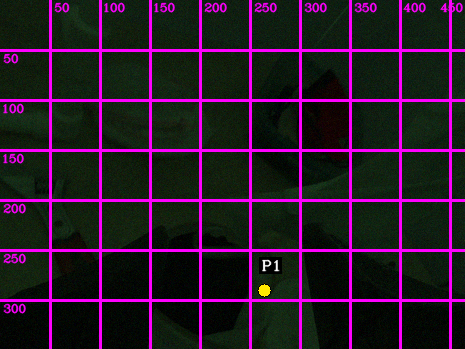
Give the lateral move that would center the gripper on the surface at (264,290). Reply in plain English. From here, 0.6 in to the right.
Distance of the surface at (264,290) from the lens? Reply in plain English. About 13.9 in.
